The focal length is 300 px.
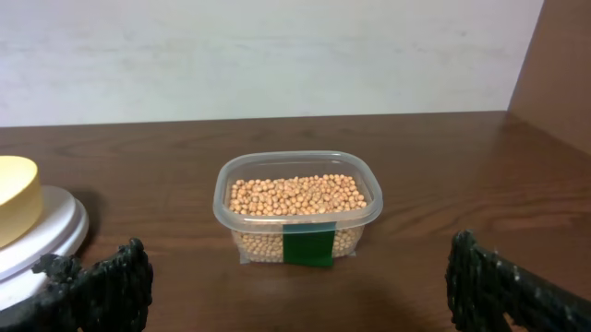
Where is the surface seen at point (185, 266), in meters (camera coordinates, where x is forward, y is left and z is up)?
(0.299, 0.108, -0.102)

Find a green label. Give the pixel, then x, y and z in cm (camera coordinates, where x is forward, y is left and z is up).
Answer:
(307, 248), at (28.1, -1.4, -7.9)

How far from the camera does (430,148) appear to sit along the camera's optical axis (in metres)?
0.509

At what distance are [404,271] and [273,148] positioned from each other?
28.8 centimetres

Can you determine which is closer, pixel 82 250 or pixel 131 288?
pixel 131 288

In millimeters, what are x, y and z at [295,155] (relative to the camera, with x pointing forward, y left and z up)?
(344, -3, 10)

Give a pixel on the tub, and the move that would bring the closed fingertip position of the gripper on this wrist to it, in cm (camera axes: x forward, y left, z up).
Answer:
[297,207], offset (19.1, -0.5, -0.7)

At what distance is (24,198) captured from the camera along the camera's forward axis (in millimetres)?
268

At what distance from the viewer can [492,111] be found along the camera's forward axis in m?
0.656

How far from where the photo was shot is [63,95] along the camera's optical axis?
545mm

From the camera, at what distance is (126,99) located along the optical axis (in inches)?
22.13

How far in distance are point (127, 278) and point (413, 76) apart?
2.049 ft

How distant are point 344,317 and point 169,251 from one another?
190 mm

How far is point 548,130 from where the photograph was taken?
565mm

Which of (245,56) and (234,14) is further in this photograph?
(245,56)

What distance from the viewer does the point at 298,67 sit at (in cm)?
56.6

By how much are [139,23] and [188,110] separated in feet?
0.545

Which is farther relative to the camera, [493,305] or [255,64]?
[255,64]

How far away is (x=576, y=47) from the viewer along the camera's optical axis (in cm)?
51.1

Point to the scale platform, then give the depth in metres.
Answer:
(55,226), 0.293 metres
